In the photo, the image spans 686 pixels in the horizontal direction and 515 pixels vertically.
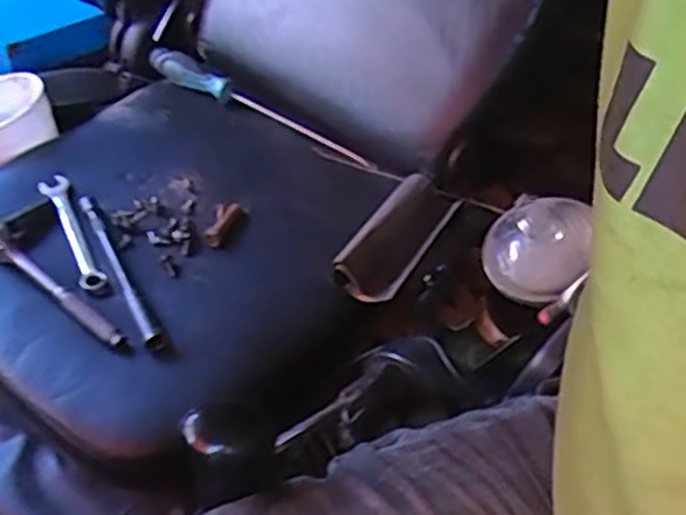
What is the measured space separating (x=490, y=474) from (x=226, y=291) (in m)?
0.342

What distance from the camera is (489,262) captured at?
72.2cm

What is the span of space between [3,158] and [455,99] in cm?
48.3

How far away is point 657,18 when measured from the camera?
22.9 cm

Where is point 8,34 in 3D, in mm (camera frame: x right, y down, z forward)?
(-404, -269, 913)

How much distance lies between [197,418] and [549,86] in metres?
0.541

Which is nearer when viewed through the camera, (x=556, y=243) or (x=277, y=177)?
(x=556, y=243)

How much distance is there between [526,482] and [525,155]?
0.456 metres

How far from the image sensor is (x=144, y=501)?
2.075 ft

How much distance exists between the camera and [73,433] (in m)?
0.587

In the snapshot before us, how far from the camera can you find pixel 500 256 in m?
0.722

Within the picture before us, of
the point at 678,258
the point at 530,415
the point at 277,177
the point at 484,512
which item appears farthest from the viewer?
the point at 277,177

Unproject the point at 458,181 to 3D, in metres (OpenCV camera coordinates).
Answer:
(0.116, -0.077, 0.779)

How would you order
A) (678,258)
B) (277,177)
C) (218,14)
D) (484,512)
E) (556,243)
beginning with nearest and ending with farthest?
(678,258) → (484,512) → (556,243) → (277,177) → (218,14)

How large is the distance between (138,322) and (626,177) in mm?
488

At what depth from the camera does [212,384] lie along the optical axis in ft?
2.093

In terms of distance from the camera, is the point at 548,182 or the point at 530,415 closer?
the point at 530,415

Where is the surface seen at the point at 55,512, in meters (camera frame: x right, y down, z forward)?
(-0.239, 0.213, 0.630)

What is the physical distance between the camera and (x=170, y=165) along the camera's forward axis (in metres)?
0.799

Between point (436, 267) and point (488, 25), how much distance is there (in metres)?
0.236

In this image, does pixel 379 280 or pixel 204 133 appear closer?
pixel 379 280

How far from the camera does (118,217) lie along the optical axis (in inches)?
29.27

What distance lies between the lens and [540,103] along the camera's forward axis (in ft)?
2.552
